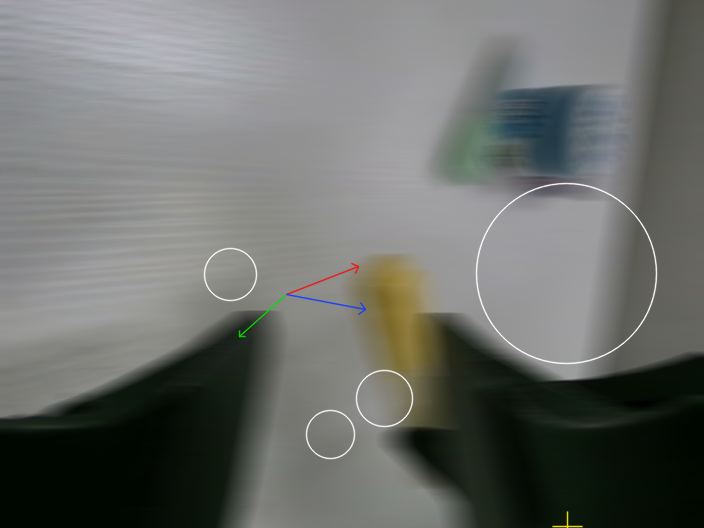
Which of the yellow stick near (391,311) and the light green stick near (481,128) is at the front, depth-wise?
the yellow stick

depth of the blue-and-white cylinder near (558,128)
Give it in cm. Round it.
30 cm

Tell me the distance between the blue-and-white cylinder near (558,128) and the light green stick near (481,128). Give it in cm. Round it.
5 cm

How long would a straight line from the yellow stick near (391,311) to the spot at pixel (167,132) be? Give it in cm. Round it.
11 cm

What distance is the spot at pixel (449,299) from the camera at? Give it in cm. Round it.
34 cm

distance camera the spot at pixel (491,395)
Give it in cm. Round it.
8 cm

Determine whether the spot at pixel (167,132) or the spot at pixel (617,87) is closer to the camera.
the spot at pixel (167,132)

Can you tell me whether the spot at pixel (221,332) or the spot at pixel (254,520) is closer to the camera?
the spot at pixel (221,332)

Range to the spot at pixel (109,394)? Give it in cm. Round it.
8 cm

